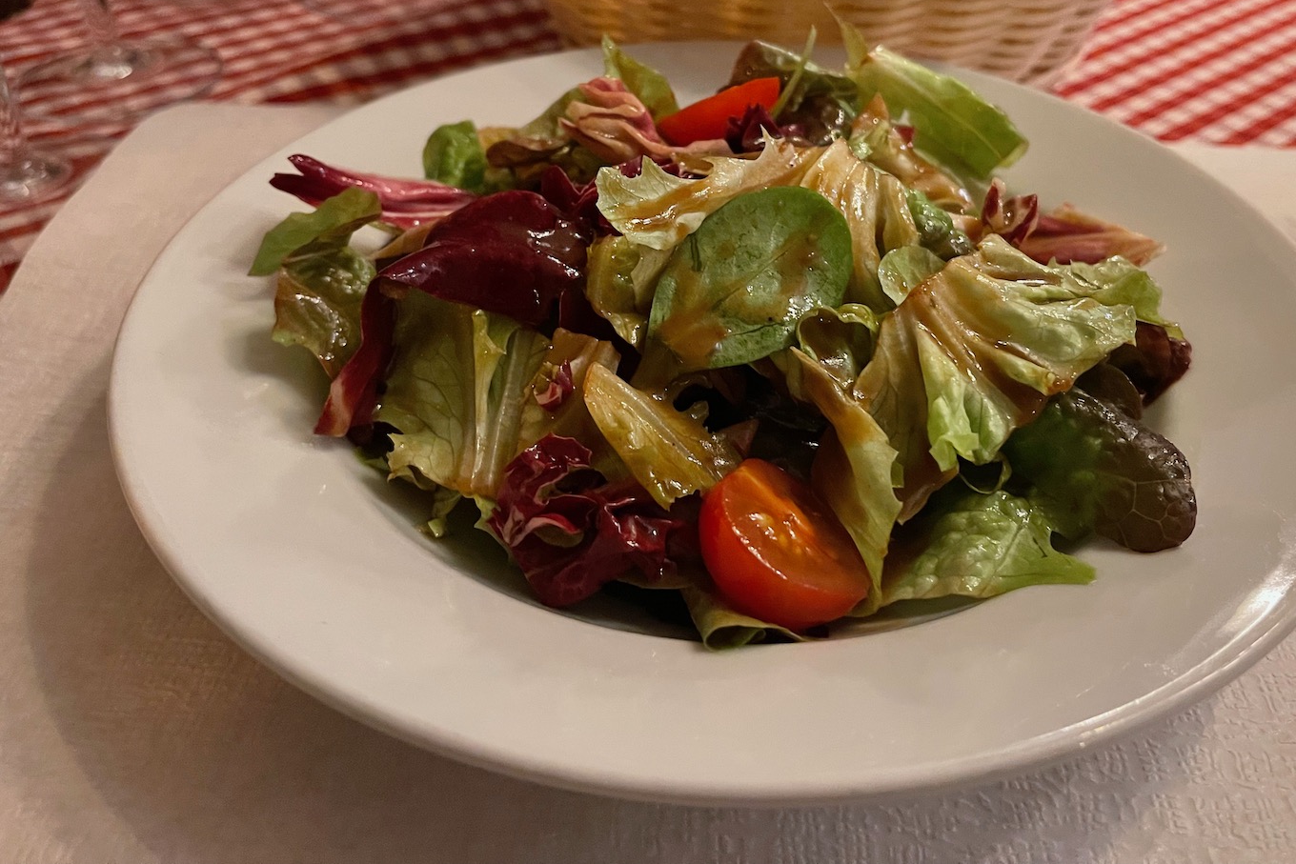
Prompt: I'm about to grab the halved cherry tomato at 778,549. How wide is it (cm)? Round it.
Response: 3 centimeters

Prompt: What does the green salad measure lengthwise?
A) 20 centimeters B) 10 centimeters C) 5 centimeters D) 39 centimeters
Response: A

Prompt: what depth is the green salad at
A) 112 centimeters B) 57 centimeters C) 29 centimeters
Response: C

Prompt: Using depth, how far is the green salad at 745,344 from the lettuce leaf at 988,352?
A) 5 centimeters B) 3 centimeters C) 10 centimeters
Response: A

